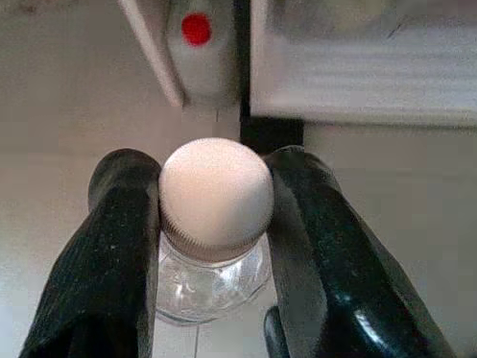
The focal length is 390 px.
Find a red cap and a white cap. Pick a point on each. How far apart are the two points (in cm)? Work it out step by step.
Red cap: pixel (195, 25), depth ≈ 51.0 cm
White cap: pixel (216, 183), depth ≈ 8.7 cm
Offset in the image plane ≈ 17.3 cm
Depth offset = 51.0 - 8.7 = 42.3 cm
Distance = sqrt(offset in the image plane^2 + depth offset^2) = sqrt(17.3^2 + 42.3^2) = 45.7 cm
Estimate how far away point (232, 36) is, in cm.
51.5
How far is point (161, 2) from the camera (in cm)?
50.0
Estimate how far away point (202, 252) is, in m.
0.09
